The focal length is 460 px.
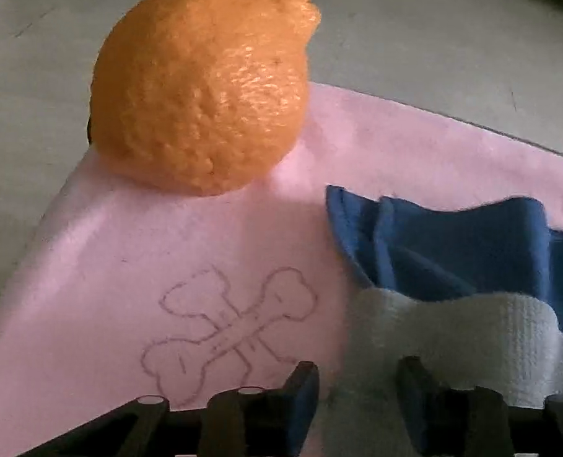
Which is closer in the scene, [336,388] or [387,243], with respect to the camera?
[336,388]

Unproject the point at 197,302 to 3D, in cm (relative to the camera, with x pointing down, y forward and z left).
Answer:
(2.8, 17.3, 3.3)

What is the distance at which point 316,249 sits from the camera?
0.617 feet

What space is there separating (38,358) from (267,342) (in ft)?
0.299

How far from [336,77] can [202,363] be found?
0.961m

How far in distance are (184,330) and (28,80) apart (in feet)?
3.630

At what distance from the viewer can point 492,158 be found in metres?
0.231

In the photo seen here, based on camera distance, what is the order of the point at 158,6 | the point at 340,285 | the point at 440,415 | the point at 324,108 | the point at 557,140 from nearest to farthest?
the point at 440,415, the point at 158,6, the point at 340,285, the point at 324,108, the point at 557,140

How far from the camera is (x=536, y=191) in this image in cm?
22.1

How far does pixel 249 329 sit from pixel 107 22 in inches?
50.35

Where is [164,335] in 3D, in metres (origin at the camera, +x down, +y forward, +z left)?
(0.039, 0.165, 0.045)

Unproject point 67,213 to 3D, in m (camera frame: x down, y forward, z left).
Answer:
(-0.008, 0.193, 0.097)

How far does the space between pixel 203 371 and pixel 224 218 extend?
0.222ft

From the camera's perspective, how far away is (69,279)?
177 mm

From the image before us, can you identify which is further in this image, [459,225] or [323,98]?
[323,98]

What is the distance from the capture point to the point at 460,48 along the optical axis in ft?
3.849

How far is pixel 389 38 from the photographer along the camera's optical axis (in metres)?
1.163

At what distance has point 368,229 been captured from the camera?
193 millimetres

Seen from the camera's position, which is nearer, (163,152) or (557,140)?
(163,152)

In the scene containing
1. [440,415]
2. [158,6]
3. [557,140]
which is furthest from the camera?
[557,140]

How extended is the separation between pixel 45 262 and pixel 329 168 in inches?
5.41

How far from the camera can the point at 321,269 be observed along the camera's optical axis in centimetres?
18.2

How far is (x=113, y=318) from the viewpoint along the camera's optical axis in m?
0.168
